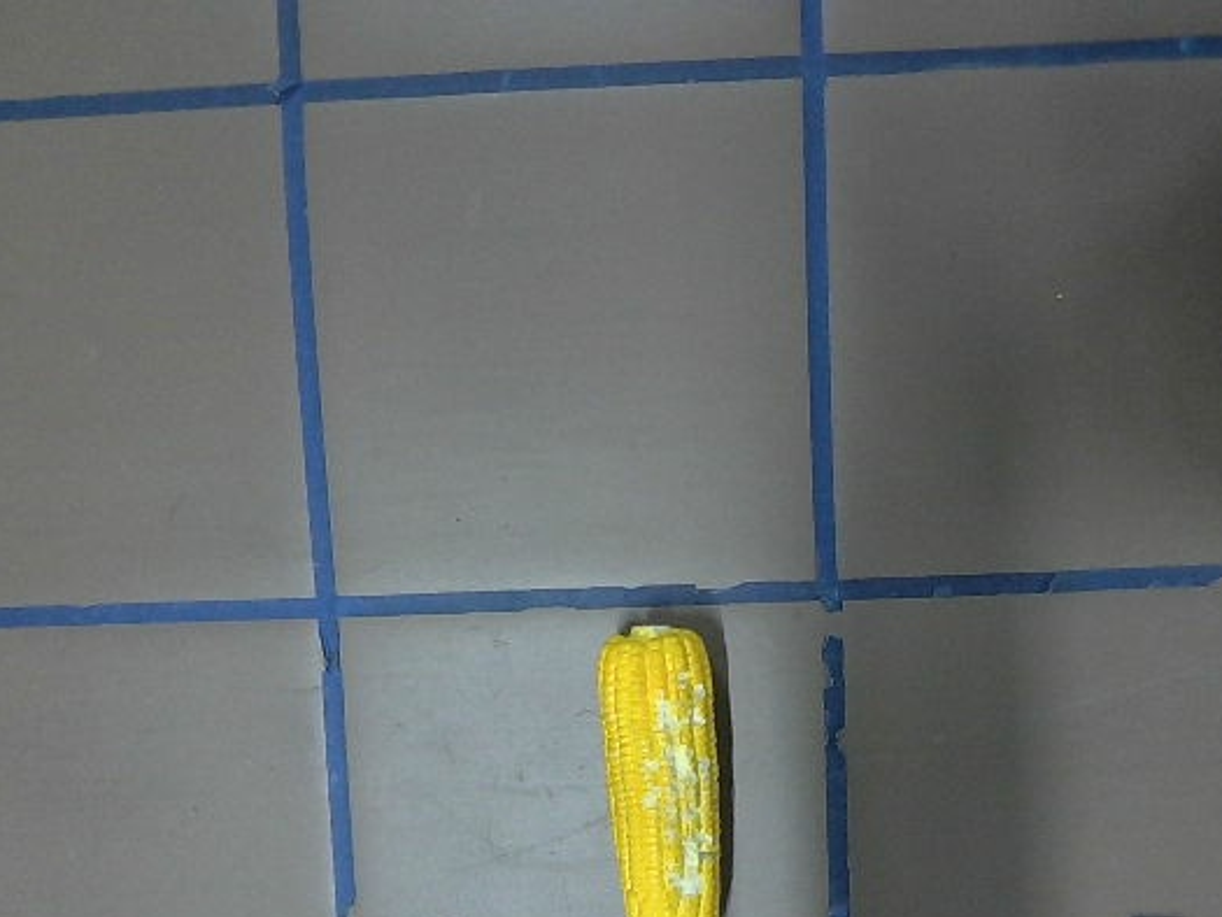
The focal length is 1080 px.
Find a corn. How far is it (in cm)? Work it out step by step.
Pixel: (655, 669)
Endpoints: (613, 828), (718, 820)
Size in pixels = √((718 − 613)² + (828 − 820)²) = 105 px
Physical size ≈ 4.7 cm
Distance = focal length × physical size / size in pixels = 1080 × 4.7 / 105 = 48.3 cm
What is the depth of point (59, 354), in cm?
51.2
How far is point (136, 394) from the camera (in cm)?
51.2
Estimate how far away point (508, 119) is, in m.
0.495
